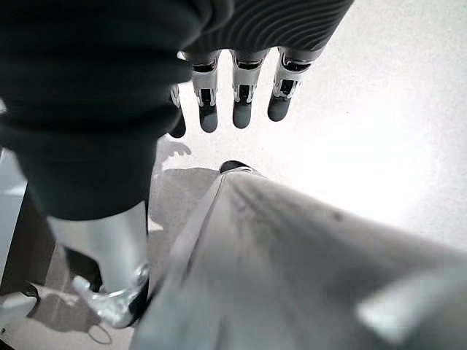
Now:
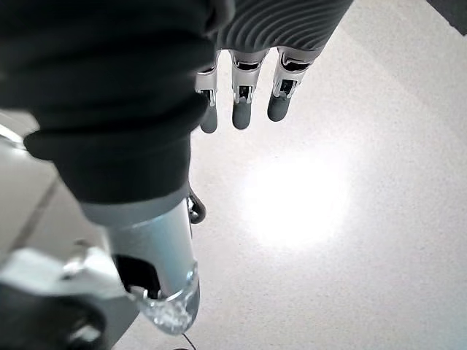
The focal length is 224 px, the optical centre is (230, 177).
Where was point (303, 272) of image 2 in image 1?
[426, 228]
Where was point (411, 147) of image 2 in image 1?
out of view
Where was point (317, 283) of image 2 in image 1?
[449, 236]
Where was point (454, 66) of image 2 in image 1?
out of view
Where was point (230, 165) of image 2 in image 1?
[295, 141]
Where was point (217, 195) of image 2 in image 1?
[293, 176]
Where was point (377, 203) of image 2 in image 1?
out of view
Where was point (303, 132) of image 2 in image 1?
[364, 74]
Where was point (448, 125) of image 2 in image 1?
out of view
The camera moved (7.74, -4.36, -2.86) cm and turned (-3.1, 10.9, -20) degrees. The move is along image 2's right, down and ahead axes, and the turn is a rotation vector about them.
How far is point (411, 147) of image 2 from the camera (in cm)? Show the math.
Same point in image 1: out of view, so can't triangulate
Depth by eye ≈ 55.2 cm
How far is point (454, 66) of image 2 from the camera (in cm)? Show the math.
Same point in image 1: out of view, so can't triangulate
Depth by eye ≈ 53.5 cm
